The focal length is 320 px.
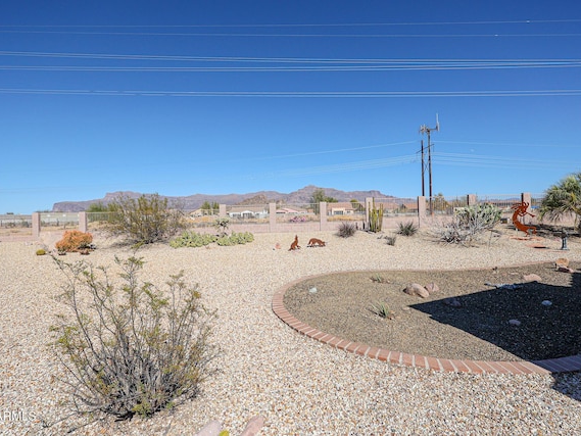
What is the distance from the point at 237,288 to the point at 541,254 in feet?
30.0

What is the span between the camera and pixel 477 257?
9.57 m

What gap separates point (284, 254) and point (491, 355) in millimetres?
8035

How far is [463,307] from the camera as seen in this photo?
16.7 feet

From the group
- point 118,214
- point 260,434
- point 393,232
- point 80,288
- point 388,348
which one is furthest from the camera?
point 393,232

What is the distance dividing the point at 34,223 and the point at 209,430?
73.3 ft

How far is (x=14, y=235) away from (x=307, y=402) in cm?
2333

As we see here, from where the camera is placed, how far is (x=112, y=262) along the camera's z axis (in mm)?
10291

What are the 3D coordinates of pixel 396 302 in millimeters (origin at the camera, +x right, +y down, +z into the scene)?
(1797, 1440, 5426)

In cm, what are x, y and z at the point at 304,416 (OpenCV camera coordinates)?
(12, 160, 259)

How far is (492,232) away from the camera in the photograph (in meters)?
14.1

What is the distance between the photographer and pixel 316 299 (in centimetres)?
575

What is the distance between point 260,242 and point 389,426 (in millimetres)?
12353

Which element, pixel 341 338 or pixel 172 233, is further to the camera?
pixel 172 233

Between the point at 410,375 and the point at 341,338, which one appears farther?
the point at 341,338

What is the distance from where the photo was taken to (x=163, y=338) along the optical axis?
8.68 ft

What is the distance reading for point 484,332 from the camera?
163 inches

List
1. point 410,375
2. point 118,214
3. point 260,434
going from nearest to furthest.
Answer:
point 260,434 → point 410,375 → point 118,214

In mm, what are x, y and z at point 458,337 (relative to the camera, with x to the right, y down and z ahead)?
(2094, 1489, 3988)

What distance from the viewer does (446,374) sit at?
10.3 ft

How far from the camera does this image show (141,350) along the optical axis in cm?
273

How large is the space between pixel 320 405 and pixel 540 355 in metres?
2.58

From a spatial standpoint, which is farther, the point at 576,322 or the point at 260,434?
the point at 576,322
